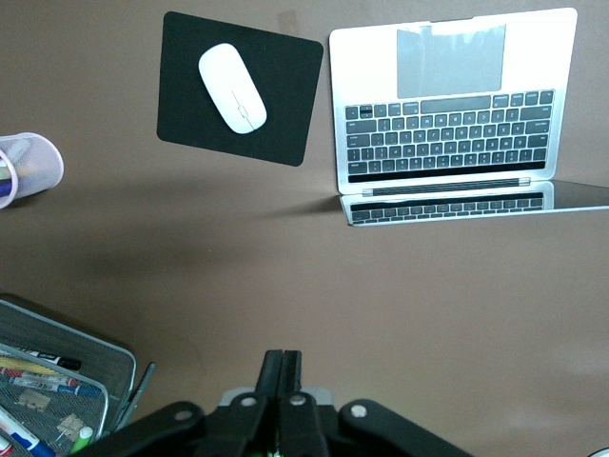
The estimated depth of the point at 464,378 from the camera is 62.9 cm.
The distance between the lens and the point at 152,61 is 47.9 cm.
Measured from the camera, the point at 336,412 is 11.7 cm away.
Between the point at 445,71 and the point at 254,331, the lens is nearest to the point at 445,71.
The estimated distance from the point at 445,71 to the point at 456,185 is 15.1 cm.
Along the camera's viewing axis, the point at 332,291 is 58.2 cm out.
